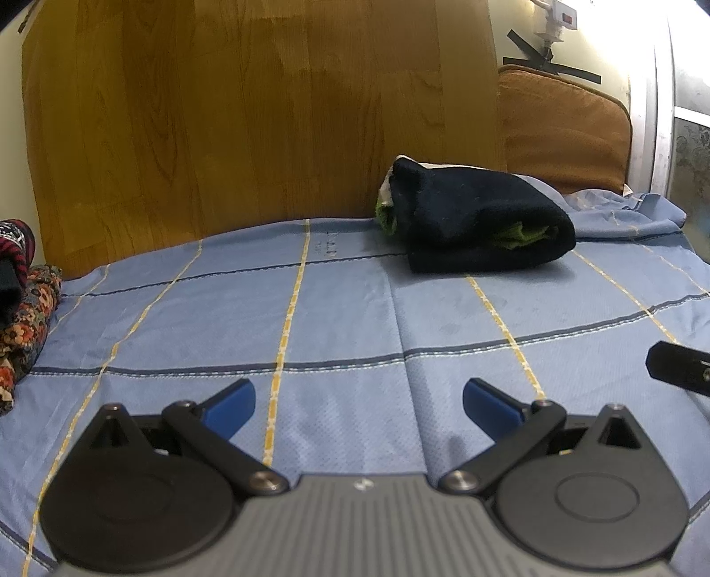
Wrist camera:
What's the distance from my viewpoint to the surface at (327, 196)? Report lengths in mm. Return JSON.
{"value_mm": 427}

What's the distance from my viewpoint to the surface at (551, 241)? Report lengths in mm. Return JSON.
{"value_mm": 278}

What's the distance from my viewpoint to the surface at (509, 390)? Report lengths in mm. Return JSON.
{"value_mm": 171}

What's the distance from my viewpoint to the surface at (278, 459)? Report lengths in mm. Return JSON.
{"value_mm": 146}

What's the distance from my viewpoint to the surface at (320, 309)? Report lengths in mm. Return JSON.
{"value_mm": 257}

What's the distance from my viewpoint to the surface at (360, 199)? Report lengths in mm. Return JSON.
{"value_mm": 434}

